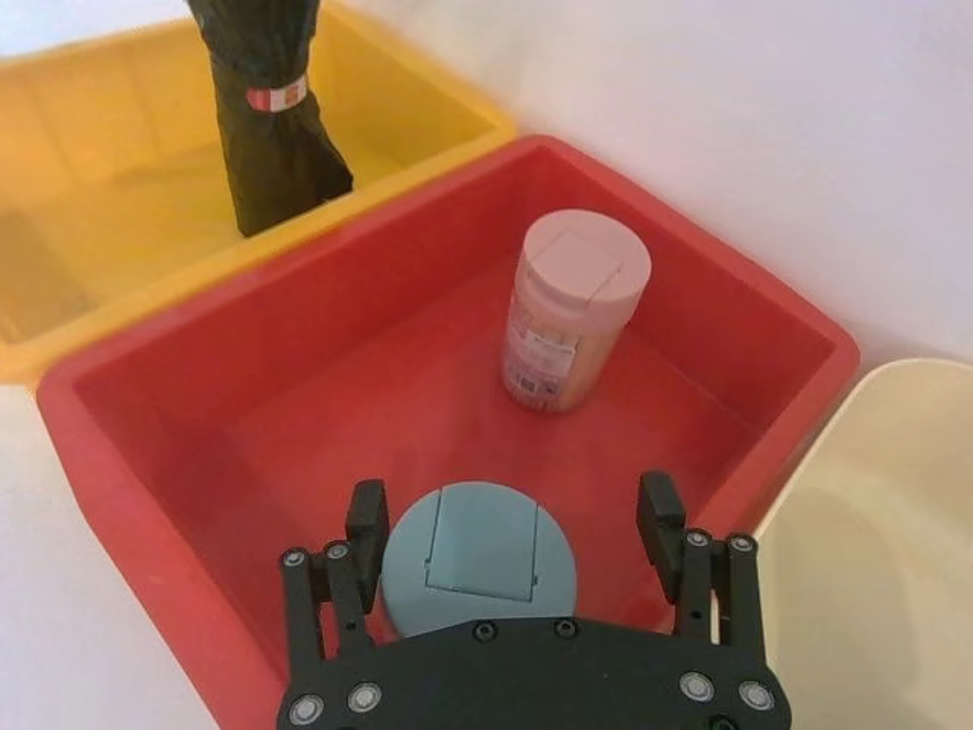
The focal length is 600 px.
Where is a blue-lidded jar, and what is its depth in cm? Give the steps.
Position in the image: (478, 557)
Opposite edges: (382, 566), (568, 541)
Apparent size = √((568 − 382)² + (566 − 541)²) = 188 px
Real size ≈ 4.9 cm
Depth = focal length × real size / apparent size = 600 × 4.9 / 188 = 15.6 cm
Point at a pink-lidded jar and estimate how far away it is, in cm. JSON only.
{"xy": [570, 311], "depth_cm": 21.8}
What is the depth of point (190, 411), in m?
0.226
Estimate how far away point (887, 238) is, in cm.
23.6
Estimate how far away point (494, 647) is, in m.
0.108
